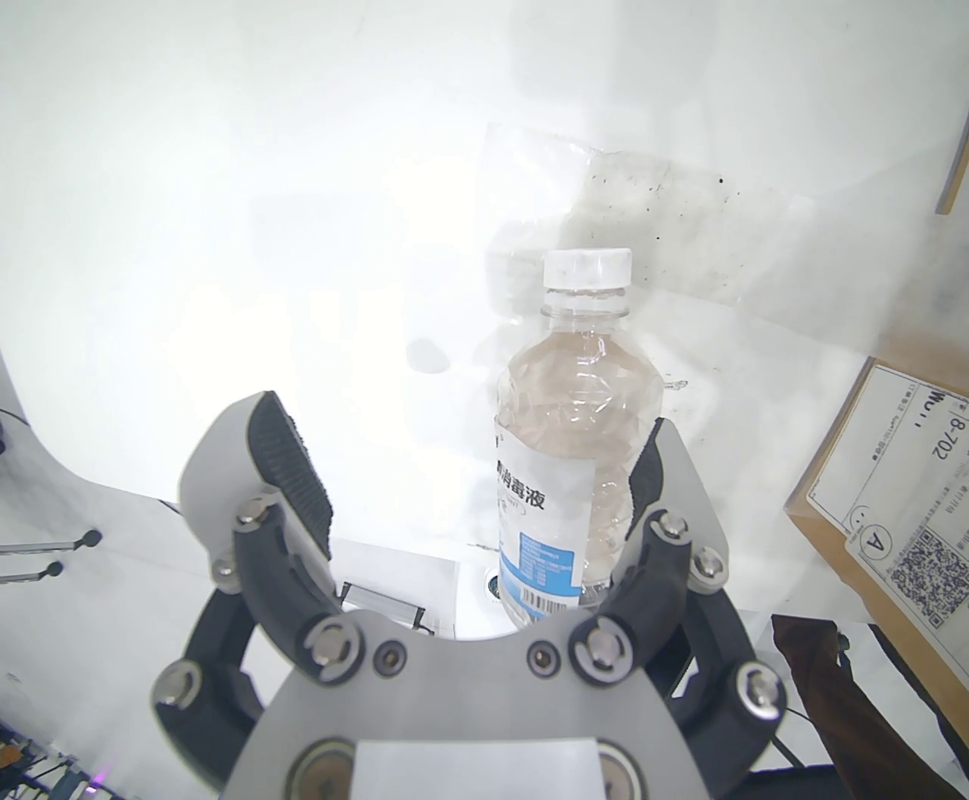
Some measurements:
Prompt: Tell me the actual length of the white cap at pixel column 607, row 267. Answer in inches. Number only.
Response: 1.1

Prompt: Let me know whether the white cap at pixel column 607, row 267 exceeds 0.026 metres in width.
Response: no

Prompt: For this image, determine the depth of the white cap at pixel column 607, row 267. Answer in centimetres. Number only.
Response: 11.2

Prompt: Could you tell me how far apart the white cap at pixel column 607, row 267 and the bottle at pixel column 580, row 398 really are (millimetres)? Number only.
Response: 42

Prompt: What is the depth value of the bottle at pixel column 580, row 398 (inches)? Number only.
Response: 4.7

